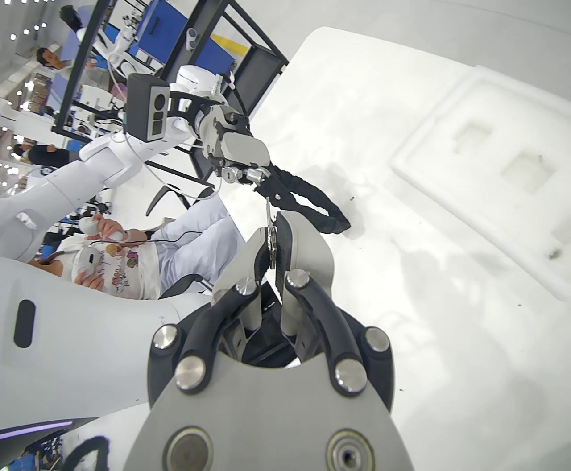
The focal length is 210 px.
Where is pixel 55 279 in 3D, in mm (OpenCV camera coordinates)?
(-365, 86, 325)

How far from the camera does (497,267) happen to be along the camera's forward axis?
29.0cm

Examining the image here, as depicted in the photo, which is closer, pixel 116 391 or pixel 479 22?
pixel 116 391

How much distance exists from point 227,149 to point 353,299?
35.7 centimetres

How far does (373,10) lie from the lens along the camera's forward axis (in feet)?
3.76

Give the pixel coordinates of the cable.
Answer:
[312,201]

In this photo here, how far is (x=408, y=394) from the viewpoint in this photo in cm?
33.0

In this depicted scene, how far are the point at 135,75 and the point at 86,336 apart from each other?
382 mm

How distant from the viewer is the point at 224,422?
0.155ft

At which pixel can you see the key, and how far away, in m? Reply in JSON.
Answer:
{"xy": [270, 232], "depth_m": 0.121}

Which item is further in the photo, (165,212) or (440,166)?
(165,212)

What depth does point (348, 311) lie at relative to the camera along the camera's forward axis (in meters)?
0.42

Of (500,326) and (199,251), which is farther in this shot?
(199,251)

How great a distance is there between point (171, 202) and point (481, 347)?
2.56m

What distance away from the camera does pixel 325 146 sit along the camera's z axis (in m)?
0.51

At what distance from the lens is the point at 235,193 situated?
69.7 centimetres

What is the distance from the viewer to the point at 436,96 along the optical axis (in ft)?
1.24

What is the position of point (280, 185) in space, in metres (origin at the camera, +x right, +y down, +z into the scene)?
(0.001, -0.051, 0.261)

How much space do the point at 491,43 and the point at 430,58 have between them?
84.5 centimetres
